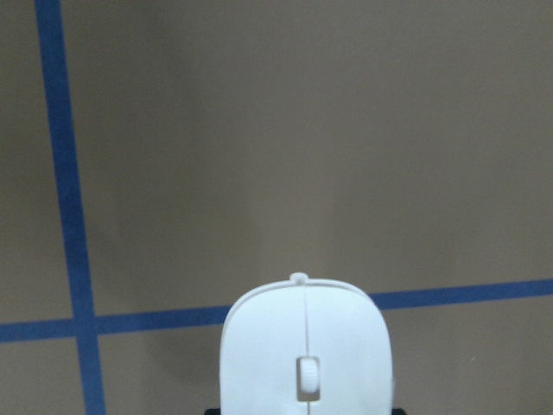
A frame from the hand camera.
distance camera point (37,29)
163 mm

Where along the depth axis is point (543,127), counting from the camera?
208 mm

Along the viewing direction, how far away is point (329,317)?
130 mm

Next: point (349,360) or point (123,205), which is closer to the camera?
point (349,360)

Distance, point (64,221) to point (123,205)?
27 mm

